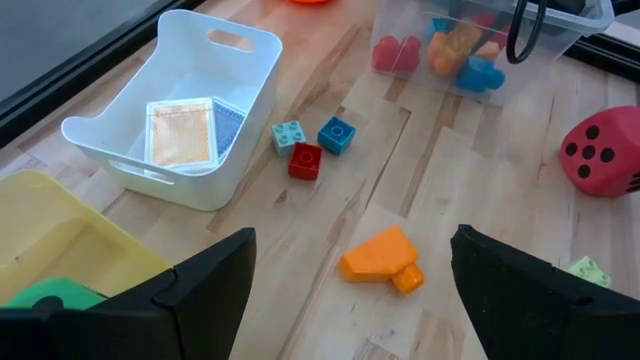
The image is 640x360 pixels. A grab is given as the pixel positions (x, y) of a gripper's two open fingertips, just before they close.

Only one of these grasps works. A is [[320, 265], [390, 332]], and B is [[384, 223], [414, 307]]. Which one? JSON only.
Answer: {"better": "B", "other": "slips"}

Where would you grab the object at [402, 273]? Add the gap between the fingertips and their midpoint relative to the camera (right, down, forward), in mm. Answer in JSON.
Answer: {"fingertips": [[350, 240], [414, 308]], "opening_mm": 84, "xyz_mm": [55, 85, 306]}

